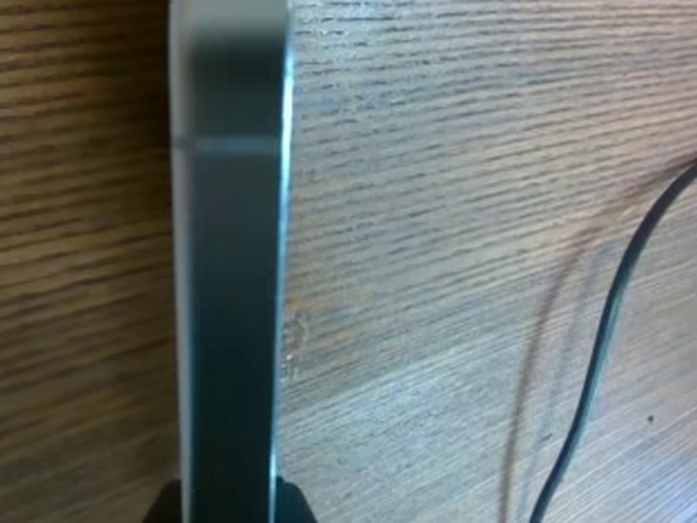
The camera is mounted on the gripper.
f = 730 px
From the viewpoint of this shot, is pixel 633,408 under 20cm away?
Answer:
No
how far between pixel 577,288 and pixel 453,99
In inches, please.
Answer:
3.9in
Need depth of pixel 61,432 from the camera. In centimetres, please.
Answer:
12.0cm
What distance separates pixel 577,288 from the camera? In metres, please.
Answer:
0.232m
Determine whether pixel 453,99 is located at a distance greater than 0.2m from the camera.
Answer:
No
